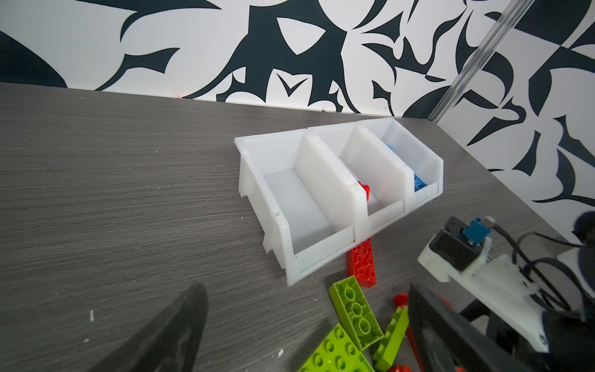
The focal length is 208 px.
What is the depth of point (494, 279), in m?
0.167
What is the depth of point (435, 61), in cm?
64.4
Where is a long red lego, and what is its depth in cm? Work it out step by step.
Position in the image: (362, 262)
Opposite edges: (347, 266), (373, 262)
Size in pixels = sqrt((373 - 347)**2 + (266 - 262)**2) = 26 px
True size ~ 3.8 cm
Depth = focal length * true size / size in pixels = 208 * 3.8 / 26 = 30.4 cm
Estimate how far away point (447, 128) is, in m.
0.764
